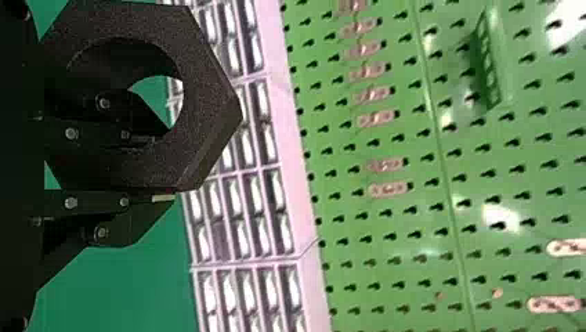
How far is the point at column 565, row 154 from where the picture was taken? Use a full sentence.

The point at column 565, row 154 lies at roughly 0.527 meters from the camera.

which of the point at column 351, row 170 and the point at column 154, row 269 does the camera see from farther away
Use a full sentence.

Looking at the point at column 351, row 170 and the point at column 154, row 269, the one further back is the point at column 351, row 170.

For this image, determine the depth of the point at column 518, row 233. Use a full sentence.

The point at column 518, row 233 appears at a camera distance of 0.548 meters.

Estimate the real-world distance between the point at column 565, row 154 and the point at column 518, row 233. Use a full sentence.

The distance separating the point at column 565, row 154 and the point at column 518, row 233 is roughly 0.162 meters.

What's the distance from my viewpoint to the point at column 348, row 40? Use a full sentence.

The range from the camera to the point at column 348, row 40 is 0.644 meters.

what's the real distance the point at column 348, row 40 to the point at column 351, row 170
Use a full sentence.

Going straight from the point at column 348, row 40 to the point at column 351, row 170 covers 0.282 meters.

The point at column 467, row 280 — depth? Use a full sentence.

In camera coordinates, the point at column 467, row 280 has a depth of 0.573 meters.

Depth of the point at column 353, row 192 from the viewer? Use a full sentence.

In this image, the depth of the point at column 353, row 192 is roughly 0.642 meters.

